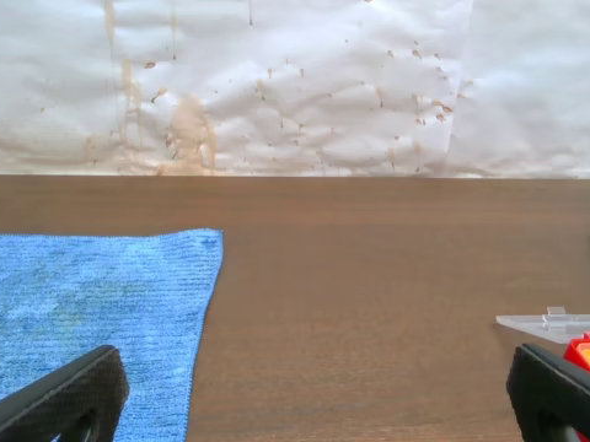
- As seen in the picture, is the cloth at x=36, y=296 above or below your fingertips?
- above
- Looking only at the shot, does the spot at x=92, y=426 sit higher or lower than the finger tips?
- lower
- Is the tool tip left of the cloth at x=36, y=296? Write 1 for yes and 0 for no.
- 0
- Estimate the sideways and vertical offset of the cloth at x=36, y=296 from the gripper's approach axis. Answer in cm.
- left 26 cm and down 14 cm
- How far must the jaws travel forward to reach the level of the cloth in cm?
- 20 cm
